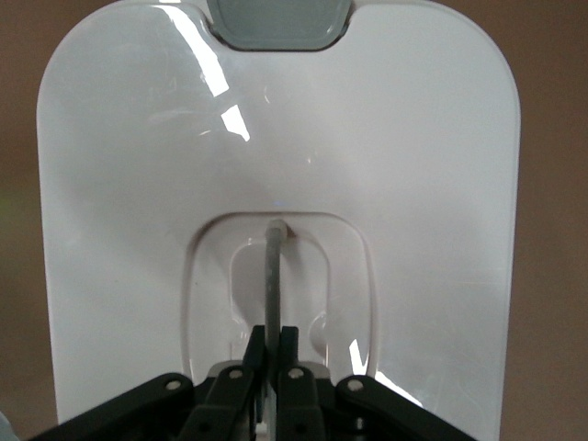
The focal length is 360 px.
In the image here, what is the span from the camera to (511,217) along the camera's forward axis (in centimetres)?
17.3

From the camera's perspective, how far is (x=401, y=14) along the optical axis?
161 millimetres

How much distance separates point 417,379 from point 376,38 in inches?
6.66

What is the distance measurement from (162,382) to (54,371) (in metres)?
0.101

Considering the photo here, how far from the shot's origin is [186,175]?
166mm

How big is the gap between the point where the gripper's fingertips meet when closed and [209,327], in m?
0.038

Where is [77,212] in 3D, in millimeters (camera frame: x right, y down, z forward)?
(-104, -6, 168)

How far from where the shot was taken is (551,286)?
16.20 inches

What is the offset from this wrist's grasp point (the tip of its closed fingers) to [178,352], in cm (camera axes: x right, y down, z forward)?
(-4.9, 0.2, 1.3)

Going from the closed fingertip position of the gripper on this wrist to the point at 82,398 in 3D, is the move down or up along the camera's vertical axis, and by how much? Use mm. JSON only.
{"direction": "down", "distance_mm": 24}

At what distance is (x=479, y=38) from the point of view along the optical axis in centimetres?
16.4

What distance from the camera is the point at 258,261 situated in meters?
0.175

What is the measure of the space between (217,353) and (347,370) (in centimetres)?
6.7

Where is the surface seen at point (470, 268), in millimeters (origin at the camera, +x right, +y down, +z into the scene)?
(86, 22, 174)

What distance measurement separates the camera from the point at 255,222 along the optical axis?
6.83 inches

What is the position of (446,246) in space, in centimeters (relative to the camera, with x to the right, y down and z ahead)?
(7.3, 1.1, 17.3)

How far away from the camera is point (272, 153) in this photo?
6.56 inches

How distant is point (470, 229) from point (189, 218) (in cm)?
13.5

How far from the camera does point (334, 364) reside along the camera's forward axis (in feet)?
0.598

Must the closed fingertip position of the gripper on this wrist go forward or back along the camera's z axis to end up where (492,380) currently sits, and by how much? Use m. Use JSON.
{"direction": "forward", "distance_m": 0.020}

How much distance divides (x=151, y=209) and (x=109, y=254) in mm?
30

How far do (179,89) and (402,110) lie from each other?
0.104 meters
